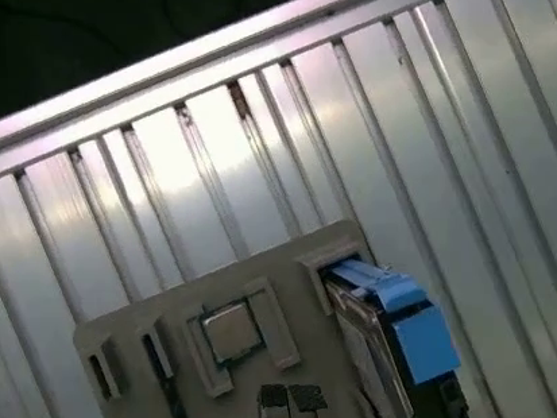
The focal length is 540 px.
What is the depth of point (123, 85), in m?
0.37
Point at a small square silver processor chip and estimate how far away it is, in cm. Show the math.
Position in the image: (231, 333)
Endpoints: (222, 309), (241, 356)
Span in pixels = √((241 - 222)² + (356 - 309)²) = 51 px
True span ≈ 3.4 cm
Distance from the camera = focal length · true span / span in pixels = 540 · 3.4 / 51 = 36.0 cm
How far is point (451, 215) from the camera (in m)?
0.38
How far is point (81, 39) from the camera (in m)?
1.20
